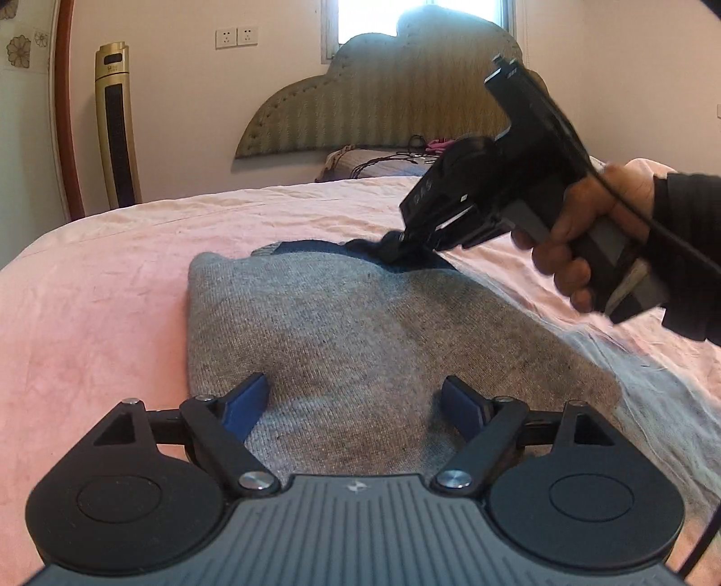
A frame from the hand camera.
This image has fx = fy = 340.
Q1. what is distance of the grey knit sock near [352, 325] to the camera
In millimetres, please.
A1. 161 millimetres

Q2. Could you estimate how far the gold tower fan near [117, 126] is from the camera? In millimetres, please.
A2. 800 millimetres

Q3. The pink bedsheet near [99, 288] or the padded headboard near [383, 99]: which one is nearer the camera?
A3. the pink bedsheet

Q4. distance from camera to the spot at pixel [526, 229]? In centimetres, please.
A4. 18.8 centimetres

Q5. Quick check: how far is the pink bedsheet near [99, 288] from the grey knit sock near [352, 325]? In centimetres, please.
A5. 28.1 centimetres

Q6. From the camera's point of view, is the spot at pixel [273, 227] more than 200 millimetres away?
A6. yes

